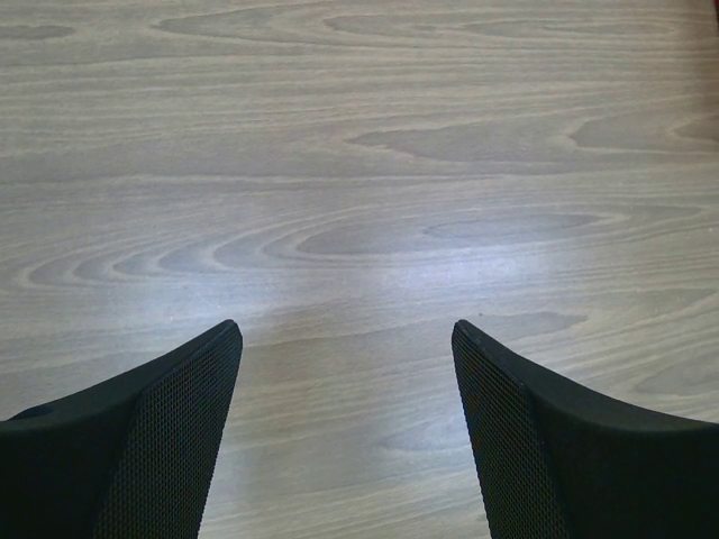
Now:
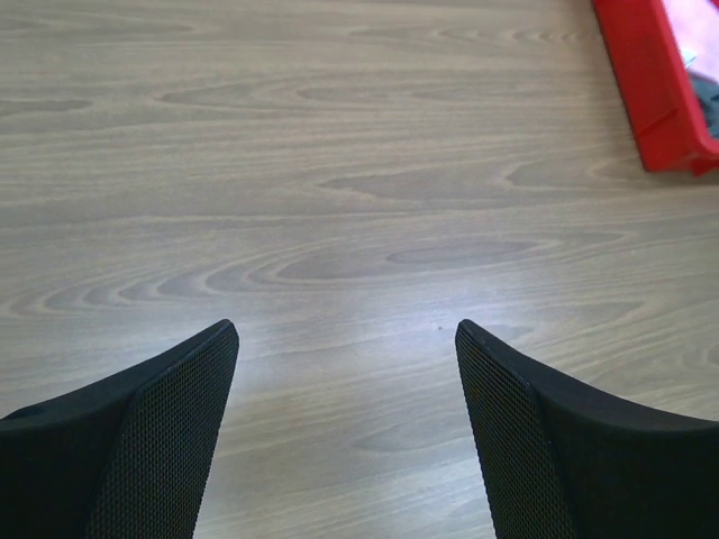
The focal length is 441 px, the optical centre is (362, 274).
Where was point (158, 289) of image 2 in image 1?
[160, 262]
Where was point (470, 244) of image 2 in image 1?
[521, 216]
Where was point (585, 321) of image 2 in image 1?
[646, 310]
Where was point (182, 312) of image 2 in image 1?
[187, 290]
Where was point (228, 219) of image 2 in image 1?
[240, 180]
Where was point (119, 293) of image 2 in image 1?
[114, 267]
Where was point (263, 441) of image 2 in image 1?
[277, 437]
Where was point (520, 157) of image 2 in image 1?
[589, 111]
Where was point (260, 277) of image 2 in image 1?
[276, 251]
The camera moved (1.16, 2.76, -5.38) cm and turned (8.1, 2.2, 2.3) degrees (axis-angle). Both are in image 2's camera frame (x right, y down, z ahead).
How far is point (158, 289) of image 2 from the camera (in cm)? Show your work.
Same point in image 1: (160, 262)
Lens distortion: small
With the camera's turn undone = (160, 262) rotated by (-8.1, -2.2, -2.3) degrees = (138, 334)
Shift in y = 334 - 289 = 45 px
Pixels from centre = 334 - 274 = 60 px
Depth = (focal length * move down - pixels from centre * move ahead) / shift = (441 * 2.76 - 60 * (-5.38)) / 45 = (1217.16 - (-322.8)) / 45 = 1539.96 / 45 = 34.2 cm
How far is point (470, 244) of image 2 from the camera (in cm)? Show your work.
Same point in image 1: (521, 216)
Lens distortion: small
With the camera's turn undone = (521, 216) rotated by (-8.1, -2.2, -2.3) degrees = (500, 273)
Shift in x = 500 - 470 = 30 px
Pixels from centre = 500 - 362 = 138 px
Depth = (focal length * move right - pixels from centre * move ahead) / shift = (441 * 1.16 - 138 * (-5.38)) / 30 = (511.56 - (-742.44)) / 30 = 1254 / 30 = 41.8 cm
